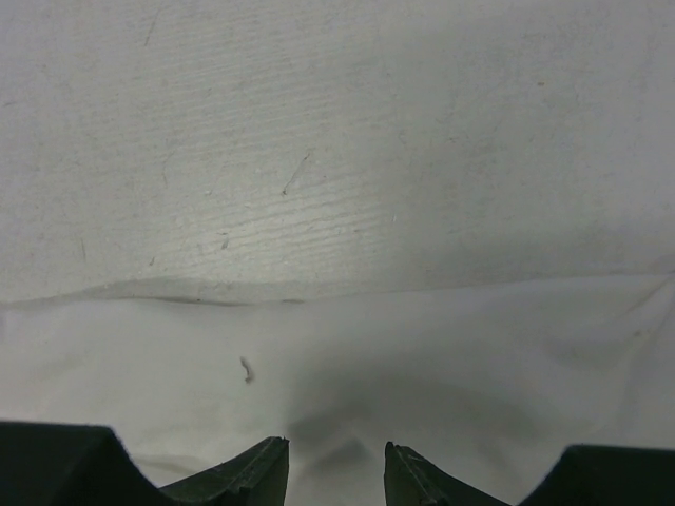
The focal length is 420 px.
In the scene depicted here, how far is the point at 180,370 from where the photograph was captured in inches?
6.96

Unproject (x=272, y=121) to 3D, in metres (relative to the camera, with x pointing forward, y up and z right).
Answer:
(0.170, 0.053, -0.026)

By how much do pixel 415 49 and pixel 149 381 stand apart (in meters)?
0.177

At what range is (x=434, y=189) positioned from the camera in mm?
165

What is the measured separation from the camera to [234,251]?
0.174 m

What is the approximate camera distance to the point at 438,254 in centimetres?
16.7

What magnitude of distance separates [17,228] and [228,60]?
0.120 m

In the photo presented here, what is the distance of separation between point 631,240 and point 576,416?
0.239 ft

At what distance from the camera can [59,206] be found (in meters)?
0.181

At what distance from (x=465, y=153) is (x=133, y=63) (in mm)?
143

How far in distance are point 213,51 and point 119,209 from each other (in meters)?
0.078

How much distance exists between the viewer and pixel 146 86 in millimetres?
174

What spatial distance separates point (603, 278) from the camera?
16.1 centimetres

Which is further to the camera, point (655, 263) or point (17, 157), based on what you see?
point (17, 157)

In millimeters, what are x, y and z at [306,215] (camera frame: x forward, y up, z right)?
(170, 15, -12)

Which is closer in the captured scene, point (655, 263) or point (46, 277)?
point (655, 263)

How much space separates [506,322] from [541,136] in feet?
0.244

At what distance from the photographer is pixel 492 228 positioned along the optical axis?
0.164 meters

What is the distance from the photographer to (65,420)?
0.184 m

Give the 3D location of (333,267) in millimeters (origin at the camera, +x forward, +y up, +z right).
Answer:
(170, -6, -1)
